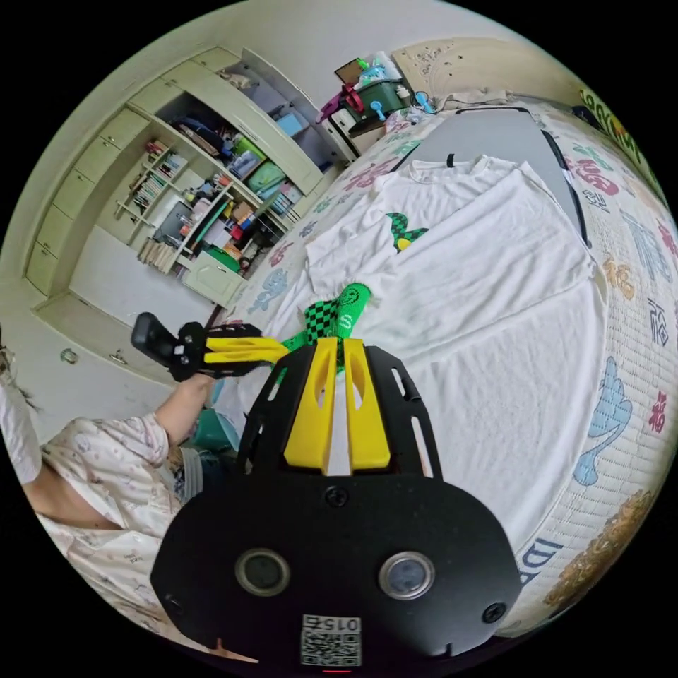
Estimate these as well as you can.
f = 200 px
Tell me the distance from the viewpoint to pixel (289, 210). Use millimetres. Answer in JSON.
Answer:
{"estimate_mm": 2826}
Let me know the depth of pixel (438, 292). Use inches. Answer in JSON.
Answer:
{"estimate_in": 12.7}
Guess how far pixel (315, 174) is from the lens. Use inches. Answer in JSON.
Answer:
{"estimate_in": 105.8}
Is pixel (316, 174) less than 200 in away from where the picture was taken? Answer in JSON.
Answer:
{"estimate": true}
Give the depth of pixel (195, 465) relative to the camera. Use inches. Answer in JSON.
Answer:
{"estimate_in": 42.4}
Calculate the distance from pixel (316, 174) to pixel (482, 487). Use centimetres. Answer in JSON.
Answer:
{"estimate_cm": 409.8}
